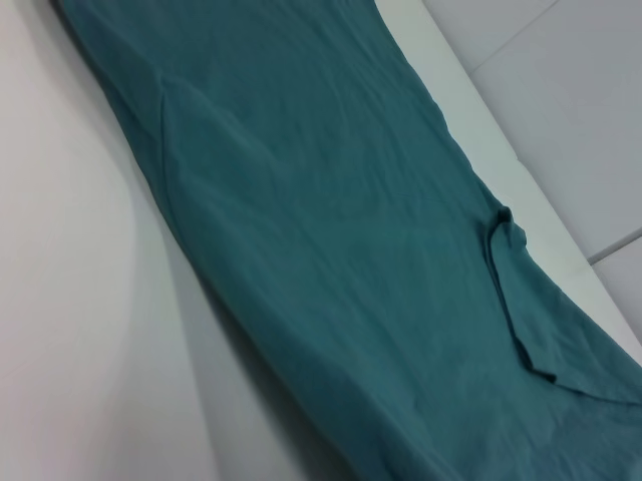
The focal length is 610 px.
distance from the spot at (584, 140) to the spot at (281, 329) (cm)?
81.4 centimetres
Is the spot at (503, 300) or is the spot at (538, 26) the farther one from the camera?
the spot at (538, 26)
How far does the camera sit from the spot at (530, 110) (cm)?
100.0 centimetres
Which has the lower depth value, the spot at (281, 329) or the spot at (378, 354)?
the spot at (281, 329)
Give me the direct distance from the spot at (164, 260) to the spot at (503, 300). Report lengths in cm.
33.1 centimetres
